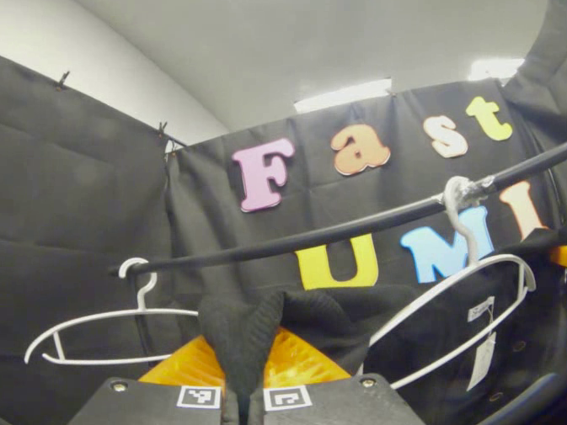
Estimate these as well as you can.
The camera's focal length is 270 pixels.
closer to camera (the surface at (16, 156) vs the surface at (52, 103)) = surface at (16, 156)
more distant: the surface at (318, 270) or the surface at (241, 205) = surface at (241, 205)
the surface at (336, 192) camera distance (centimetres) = 108.8
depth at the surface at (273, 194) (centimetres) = 114.8
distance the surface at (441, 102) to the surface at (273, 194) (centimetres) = 92.9
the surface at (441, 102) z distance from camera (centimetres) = 99.1
